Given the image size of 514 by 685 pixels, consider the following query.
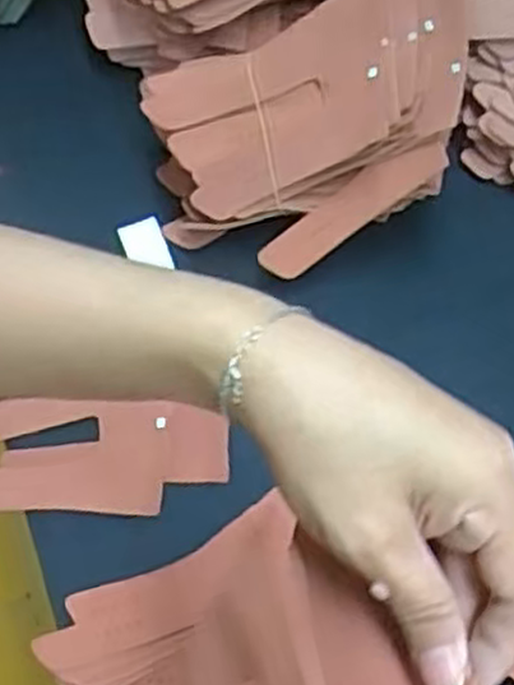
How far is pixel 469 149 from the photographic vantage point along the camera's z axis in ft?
2.26

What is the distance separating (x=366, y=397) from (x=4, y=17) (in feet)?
2.21

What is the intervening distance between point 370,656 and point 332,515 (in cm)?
6.1

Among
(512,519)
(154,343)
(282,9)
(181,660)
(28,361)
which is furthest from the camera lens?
(282,9)

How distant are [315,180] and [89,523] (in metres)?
0.28

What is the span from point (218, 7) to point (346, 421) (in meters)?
0.50

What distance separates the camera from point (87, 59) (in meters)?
0.80

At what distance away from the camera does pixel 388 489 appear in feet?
0.81

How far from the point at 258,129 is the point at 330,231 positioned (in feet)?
0.28

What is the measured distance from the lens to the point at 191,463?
595 mm

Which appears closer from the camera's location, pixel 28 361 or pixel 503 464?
pixel 503 464

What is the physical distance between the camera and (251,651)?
0.30m

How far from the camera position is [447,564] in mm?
266

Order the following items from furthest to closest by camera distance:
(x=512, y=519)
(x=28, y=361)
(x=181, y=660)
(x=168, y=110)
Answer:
(x=168, y=110)
(x=181, y=660)
(x=28, y=361)
(x=512, y=519)

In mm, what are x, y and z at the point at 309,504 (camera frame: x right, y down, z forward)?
(15, 48, 254)

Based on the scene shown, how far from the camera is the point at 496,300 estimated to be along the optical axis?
2.171 feet

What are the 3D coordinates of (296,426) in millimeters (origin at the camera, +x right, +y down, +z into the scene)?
(11, 24, 251)

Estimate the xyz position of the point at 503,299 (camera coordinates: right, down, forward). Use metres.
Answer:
(0.187, -0.033, 0.661)

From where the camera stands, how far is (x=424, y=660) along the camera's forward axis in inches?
10.11

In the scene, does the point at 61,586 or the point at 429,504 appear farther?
the point at 61,586

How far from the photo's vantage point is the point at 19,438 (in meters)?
0.62

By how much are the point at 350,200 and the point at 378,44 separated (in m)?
0.11

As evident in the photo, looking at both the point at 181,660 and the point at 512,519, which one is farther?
the point at 181,660
